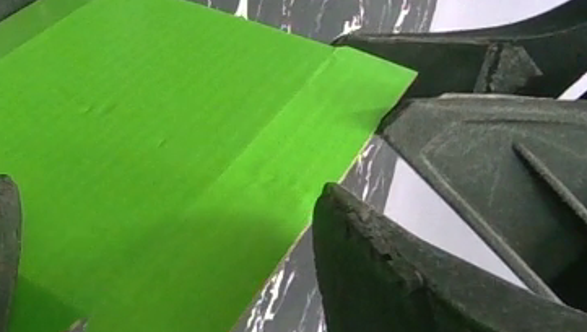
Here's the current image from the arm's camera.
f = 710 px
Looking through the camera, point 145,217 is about 15.2 centimetres away.
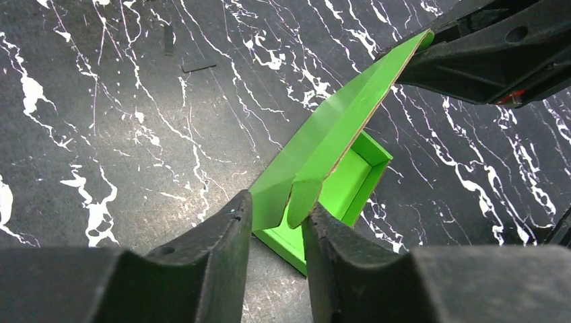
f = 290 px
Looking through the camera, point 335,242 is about 8.5 centimetres away.
